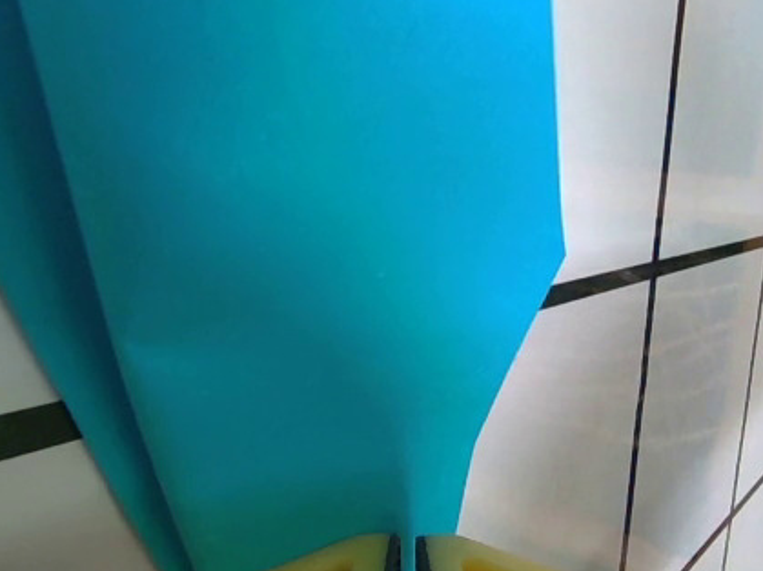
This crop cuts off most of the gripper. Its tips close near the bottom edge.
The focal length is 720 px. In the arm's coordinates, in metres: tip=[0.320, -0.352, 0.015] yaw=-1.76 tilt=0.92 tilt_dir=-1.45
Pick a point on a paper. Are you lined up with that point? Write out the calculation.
Paper: at (294, 173)
Going straight down, the gripper lands at: (362, 545)
Offset right in the picture ≈ -0.013 m
Offset up in the picture ≈ 0.051 m
Picture right, in the arm's axes = (cos(yaw), sin(yaw)) = (cos(-1.76), sin(-1.76)) = (-0.188, -0.982)
Picture up, in the arm's axes = (-sin(yaw), cos(yaw)) = (0.982, -0.188)
Move = offset right × picture right + offset up × picture up = -0.013 × (-0.188, -0.982) + 0.051 × (0.982, -0.188) = (0.053, 0.003) m
New position = tip + move = (0.320, -0.352) + (0.053, 0.003) = (0.373, -0.349) m
Distance to move = √(0.053² + 0.003²) = 0.053 m
Lined up (within 0.02 m)? 0.053 ≥ 0.02, so no
